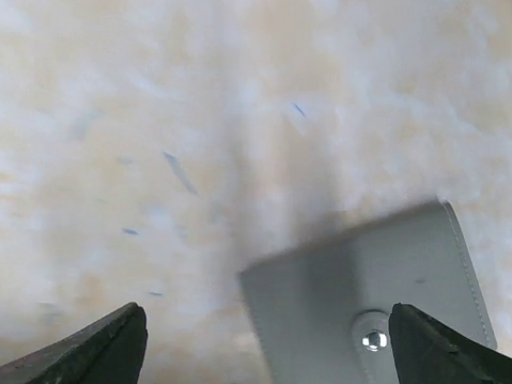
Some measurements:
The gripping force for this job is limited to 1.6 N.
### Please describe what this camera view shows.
A flat grey item with stitched edges and a shiny round fastener lies on a pale, mottled surface, partly cut off at the bottom of the view. Two dark gripper fingers reach in from the lower corners, and the one on the right overlaps the item. A few small bluish marks are scattered over the surface.

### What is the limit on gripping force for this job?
The gripping force is limited to 1.6 N.

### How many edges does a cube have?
A cube has twelve edges.

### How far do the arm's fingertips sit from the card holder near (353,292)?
About 73 millimeters

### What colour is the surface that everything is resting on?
The surface is a mottled cream and beige.

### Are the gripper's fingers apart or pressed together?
The gripper's fingers are apart, with a wide gap between them.

